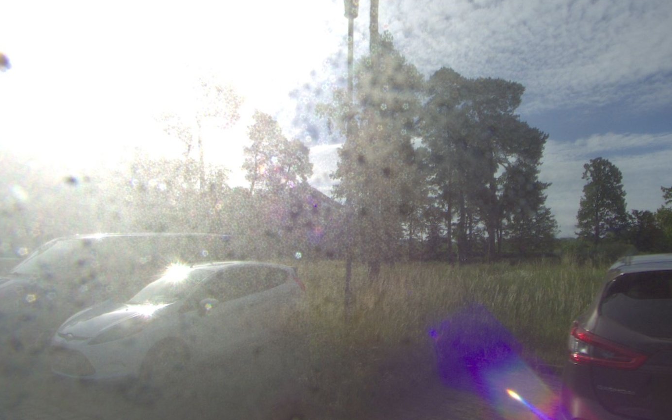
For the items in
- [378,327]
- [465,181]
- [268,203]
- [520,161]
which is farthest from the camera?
[268,203]

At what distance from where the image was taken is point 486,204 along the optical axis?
55.3m

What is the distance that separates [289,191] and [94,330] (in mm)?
59918

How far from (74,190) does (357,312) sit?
4401cm

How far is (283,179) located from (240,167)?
6.49 meters

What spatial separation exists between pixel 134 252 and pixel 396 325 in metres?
4.99

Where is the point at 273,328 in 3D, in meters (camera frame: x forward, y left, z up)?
(7.50, 0.97, -1.79)

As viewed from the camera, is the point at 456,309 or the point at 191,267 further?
the point at 456,309

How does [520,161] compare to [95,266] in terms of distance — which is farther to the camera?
[520,161]

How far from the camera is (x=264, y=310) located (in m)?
7.35

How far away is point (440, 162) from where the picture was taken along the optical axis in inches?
2057

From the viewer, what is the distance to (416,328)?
6432 mm

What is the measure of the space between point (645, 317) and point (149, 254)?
7.53m

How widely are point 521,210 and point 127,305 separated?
46203 millimetres

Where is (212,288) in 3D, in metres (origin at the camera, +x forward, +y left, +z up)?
(7.96, 2.03, -1.24)

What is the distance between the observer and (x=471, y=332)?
24.3 ft

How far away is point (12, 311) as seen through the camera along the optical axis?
6907mm

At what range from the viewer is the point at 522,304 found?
9118 millimetres

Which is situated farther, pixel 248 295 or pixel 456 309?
pixel 456 309

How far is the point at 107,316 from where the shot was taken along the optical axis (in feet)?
19.8

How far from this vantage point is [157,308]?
6.11 metres

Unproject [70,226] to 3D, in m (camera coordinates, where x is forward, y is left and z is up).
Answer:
(43.22, 22.95, -1.43)

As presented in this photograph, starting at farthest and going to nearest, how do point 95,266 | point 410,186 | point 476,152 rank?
point 410,186, point 476,152, point 95,266
